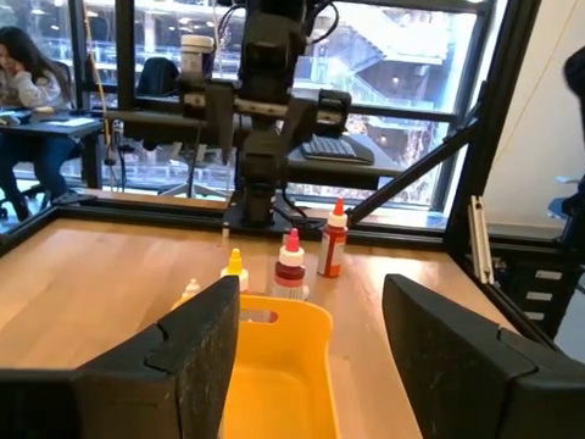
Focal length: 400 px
Could you figure out which of the spot at pixel column 258, row 248 and the person near column 23, row 85 is farther away?
Depth comparison of the spot at pixel column 258, row 248 and the person near column 23, row 85: the farther is the person near column 23, row 85.

The tray near column 291, row 366 — depth?
Relative to the camera, the tray near column 291, row 366 sits at a depth of 38.9 centimeters.

Let me know the depth of the spot at pixel column 479, row 127.
The spot at pixel column 479, row 127 appears at a camera distance of 63.8 centimeters.

